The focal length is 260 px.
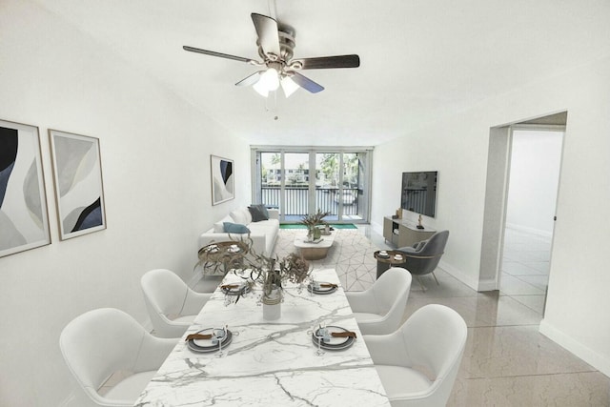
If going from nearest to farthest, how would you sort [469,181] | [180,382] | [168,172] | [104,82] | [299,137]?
1. [180,382]
2. [104,82]
3. [168,172]
4. [469,181]
5. [299,137]

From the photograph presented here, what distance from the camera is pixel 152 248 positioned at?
2.66 meters

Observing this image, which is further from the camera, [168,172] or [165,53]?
[168,172]

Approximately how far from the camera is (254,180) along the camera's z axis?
798 cm

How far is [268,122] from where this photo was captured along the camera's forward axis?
15.2 ft

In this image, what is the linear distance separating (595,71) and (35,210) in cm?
412

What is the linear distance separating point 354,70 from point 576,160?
83.0 inches

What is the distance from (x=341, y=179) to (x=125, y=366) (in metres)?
7.19

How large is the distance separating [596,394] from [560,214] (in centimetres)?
141

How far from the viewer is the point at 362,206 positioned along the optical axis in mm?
8312

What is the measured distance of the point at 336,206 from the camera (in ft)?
27.0

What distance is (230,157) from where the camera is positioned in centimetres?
556

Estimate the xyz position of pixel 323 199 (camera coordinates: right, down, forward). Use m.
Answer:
(0.60, -0.12, 8.30)

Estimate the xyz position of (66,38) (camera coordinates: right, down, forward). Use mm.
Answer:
(-1540, -1064, 1649)

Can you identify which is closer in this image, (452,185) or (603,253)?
(603,253)

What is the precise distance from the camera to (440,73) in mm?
2396

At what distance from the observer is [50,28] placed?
155 centimetres

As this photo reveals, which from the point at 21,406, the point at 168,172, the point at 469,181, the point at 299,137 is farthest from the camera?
the point at 299,137

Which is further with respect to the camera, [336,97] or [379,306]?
[336,97]

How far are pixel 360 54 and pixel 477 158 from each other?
2.36 metres

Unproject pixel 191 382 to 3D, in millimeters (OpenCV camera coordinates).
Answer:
(-451, 709, 1012)

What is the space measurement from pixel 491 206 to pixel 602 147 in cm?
136

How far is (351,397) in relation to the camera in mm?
945
